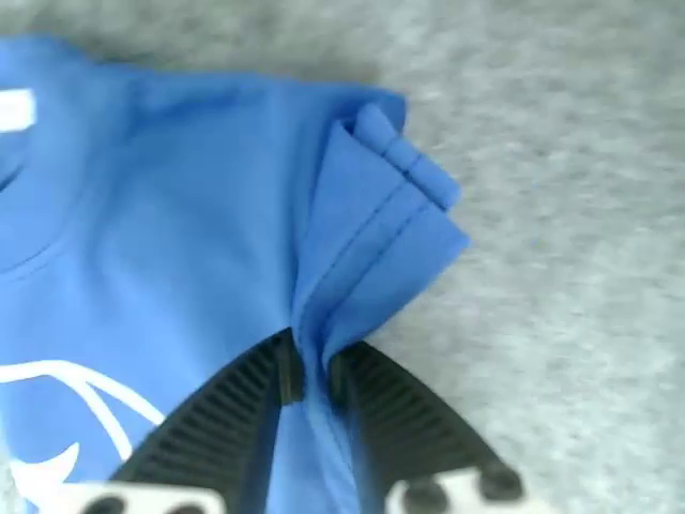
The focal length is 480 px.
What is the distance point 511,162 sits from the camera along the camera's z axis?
14.8 cm

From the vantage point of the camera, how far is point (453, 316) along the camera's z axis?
163mm

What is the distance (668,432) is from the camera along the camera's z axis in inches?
6.50

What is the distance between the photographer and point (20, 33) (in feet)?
0.493

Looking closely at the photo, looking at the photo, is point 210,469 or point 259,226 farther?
point 259,226

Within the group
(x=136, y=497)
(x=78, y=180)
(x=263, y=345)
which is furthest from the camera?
(x=78, y=180)

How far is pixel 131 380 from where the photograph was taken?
0.157 m

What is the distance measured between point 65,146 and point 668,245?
184 millimetres

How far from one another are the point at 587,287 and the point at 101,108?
0.516ft

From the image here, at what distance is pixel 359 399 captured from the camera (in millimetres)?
105

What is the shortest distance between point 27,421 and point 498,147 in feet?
0.588

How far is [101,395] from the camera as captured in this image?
16.0 centimetres

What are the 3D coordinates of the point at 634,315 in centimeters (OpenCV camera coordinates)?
(9.5, 1.8, 15.6)

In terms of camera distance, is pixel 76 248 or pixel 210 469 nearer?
pixel 210 469

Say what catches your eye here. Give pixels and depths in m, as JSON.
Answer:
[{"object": "blue shirt", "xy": [194, 214], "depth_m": 0.144}]

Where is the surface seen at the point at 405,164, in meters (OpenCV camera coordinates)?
(0.017, -0.025, 0.126)

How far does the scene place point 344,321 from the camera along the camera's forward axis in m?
0.130

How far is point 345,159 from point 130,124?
0.212 ft
